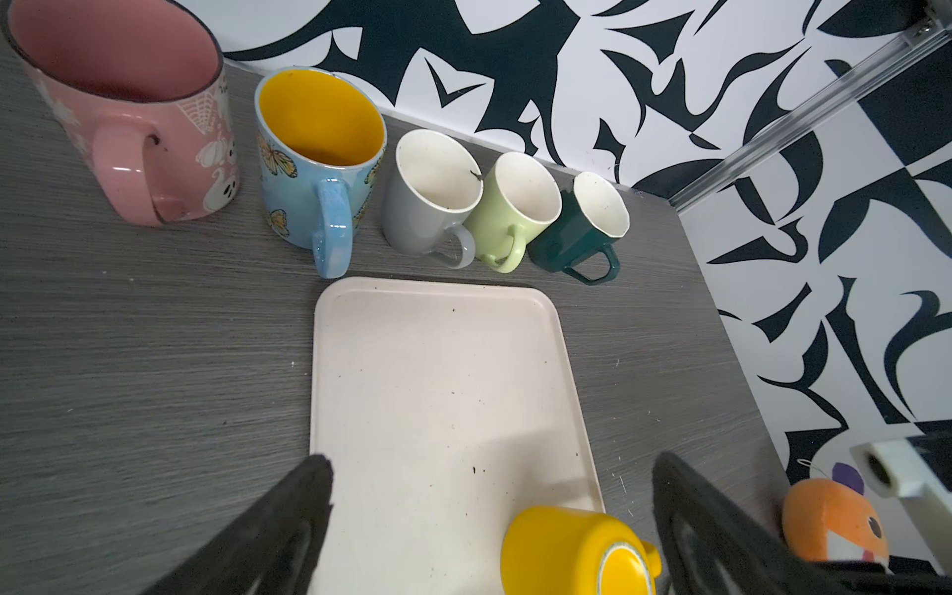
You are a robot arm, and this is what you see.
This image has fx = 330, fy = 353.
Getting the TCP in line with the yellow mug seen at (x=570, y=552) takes 5.9 cm to the right and 17.2 cm down.
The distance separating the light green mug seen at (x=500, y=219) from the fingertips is 26.2 cm.
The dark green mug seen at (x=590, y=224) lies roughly 30.3 cm from the fingertips.
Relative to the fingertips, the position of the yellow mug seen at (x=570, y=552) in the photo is lower.
